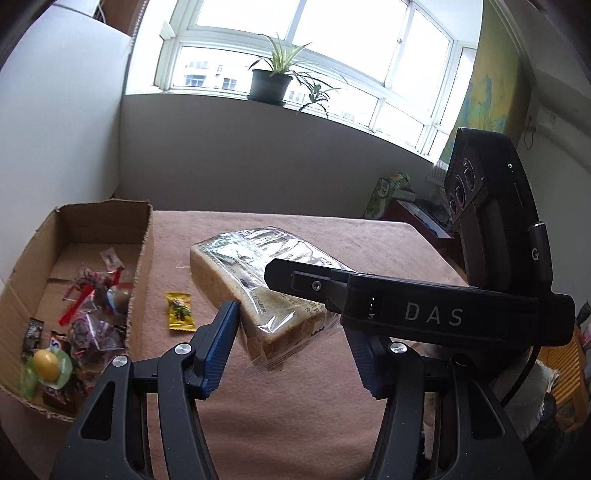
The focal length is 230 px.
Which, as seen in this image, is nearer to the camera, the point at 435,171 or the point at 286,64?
the point at 286,64

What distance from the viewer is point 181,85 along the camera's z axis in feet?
3.395

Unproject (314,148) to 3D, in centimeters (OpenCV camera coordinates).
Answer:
(9.0, -37.1, 81.6)

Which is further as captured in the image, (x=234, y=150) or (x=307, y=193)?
(x=307, y=193)

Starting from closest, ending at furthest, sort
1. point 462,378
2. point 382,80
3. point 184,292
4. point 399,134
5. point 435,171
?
point 462,378 < point 184,292 < point 435,171 < point 382,80 < point 399,134

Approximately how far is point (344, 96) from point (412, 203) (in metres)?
1.021

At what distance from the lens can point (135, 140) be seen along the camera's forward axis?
55.3 cm

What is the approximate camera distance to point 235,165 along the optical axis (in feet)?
2.464

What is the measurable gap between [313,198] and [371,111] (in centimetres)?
121.1

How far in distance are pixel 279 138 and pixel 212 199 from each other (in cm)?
33.2

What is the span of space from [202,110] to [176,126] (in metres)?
0.098

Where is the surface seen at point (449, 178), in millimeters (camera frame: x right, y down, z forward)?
(104, -44, 118)

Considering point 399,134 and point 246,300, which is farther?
point 399,134

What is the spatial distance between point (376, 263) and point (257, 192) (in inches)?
23.23

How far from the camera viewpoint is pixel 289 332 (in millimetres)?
106

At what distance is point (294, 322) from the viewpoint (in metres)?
0.107

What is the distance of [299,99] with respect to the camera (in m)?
1.338

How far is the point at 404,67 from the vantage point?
4.299ft

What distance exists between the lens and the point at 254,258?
140 mm

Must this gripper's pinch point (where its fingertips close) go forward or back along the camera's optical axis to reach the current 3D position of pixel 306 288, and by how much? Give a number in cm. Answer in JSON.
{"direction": "back", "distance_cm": 3.4}

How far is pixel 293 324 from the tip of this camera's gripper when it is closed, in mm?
24

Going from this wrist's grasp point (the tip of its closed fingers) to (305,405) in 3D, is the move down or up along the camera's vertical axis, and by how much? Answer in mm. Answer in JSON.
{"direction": "down", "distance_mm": 110}

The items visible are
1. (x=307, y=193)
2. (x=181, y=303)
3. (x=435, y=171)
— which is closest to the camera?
(x=181, y=303)

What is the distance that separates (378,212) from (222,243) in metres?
1.015

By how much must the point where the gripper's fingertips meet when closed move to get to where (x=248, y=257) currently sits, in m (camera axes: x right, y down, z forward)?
(-0.027, -0.027, 0.011)

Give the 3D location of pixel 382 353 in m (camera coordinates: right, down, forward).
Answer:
(0.033, 0.039, 0.070)

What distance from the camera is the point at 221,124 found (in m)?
0.643
